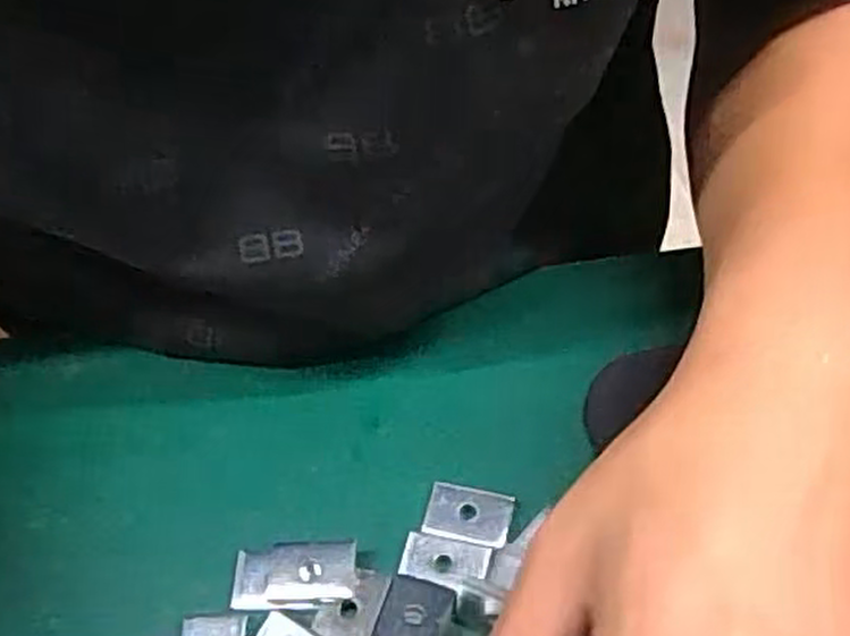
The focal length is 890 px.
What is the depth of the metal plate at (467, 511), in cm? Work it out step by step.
Opposite edges: (426, 504), (511, 523)
Actual span ~ 2.9 cm
Span in the image = sqrt((511 - 426)**2 + (523 - 504)**2) = 87 px
Depth = focal length * actual span / span in the image = 890 * 2.9 / 87 = 29.7 cm
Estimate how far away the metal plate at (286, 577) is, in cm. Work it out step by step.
Opposite edges: (233, 579), (357, 573)
Actual span ~ 4.0 cm
Span in the image = sqrt((357 - 233)**2 + (579 - 573)**2) = 124 px
Depth = focal length * actual span / span in the image = 890 * 4.0 / 124 = 28.7 cm
